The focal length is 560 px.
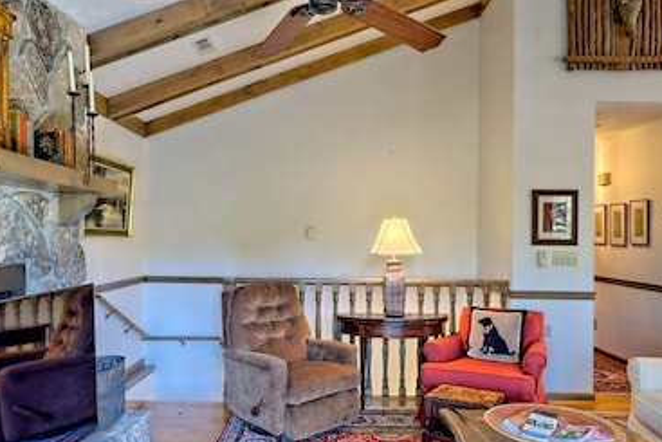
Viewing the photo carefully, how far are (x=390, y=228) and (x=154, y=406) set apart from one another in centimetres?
240

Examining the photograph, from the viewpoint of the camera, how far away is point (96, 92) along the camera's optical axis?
4.29m

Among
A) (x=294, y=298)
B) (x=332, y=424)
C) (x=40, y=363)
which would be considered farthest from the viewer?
(x=294, y=298)

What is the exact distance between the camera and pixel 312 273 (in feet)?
19.2

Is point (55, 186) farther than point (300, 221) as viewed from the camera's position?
No

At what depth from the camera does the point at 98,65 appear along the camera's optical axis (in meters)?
3.74

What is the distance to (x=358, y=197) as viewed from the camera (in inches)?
230

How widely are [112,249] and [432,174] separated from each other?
3204mm

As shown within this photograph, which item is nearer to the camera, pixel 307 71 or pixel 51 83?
pixel 51 83

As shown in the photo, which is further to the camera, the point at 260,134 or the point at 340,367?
the point at 260,134

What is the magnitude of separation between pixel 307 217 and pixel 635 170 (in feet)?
11.3

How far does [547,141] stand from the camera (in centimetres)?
464

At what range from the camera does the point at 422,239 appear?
577 cm

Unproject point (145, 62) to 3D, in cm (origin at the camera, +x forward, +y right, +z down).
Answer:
(416, -137, -117)

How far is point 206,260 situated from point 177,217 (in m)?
0.55

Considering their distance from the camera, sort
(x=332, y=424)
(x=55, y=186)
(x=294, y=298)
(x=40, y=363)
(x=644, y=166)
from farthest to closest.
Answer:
1. (x=644, y=166)
2. (x=294, y=298)
3. (x=332, y=424)
4. (x=55, y=186)
5. (x=40, y=363)

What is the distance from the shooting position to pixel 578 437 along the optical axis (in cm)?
220

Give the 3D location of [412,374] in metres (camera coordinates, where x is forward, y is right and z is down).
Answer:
(5.75, 0.85, 1.61)

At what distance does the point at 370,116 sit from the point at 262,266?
194 centimetres

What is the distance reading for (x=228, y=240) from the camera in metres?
5.88

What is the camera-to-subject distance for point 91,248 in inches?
178

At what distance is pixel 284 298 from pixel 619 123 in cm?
381

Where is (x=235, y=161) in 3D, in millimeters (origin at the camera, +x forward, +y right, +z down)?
(5872, -1003, -620)
